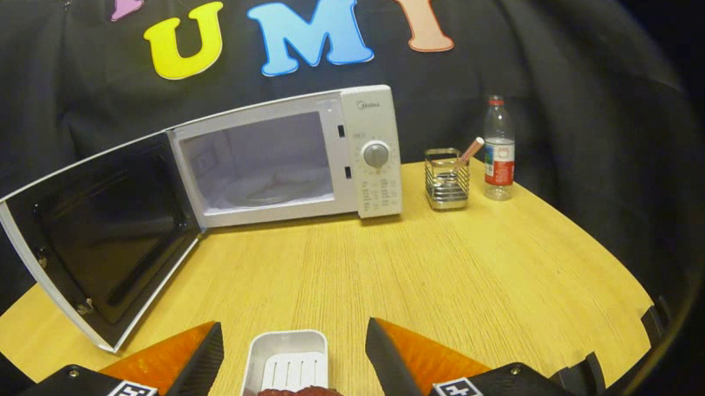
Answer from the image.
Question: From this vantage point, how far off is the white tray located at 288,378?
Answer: Roughly 20.4 centimetres.

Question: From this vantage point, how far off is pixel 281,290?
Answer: Roughly 33.3 centimetres.

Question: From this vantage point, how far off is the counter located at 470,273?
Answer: Roughly 32.3 centimetres.

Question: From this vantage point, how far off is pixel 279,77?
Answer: Roughly 76.5 centimetres.

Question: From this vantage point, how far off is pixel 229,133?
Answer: Roughly 46.3 centimetres.

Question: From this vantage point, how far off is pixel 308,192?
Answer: Roughly 53.3 centimetres.

